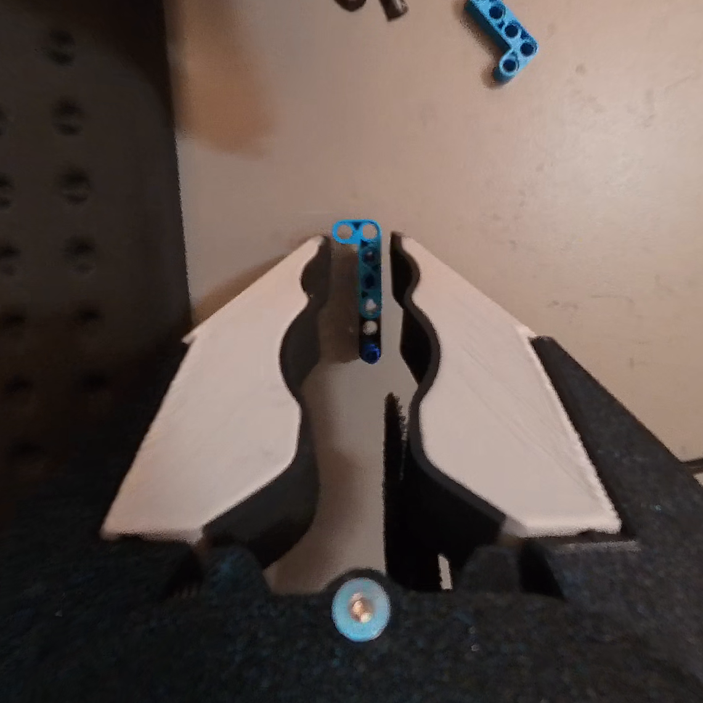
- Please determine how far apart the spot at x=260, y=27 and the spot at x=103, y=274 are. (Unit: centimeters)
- 10.0 centimeters
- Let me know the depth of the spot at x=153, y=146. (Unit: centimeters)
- 15.9 centimeters
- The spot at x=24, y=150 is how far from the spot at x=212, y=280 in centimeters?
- 7.0 centimeters
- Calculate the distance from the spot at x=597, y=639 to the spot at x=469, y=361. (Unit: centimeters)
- 4.6 centimeters
